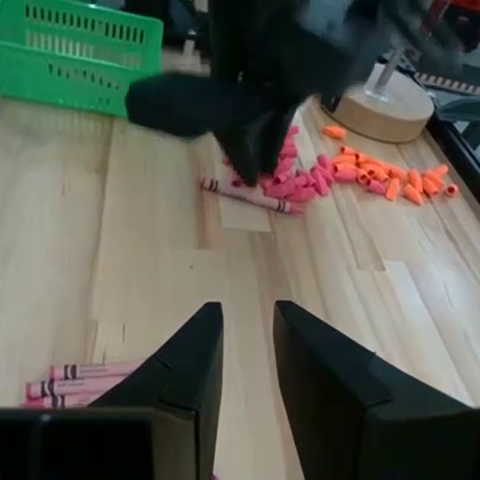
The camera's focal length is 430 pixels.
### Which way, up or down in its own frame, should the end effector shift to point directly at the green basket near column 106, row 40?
up

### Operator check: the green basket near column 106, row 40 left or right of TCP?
left

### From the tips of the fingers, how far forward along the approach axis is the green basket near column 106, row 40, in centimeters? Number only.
41.2

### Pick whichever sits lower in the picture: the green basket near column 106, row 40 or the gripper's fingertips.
the gripper's fingertips

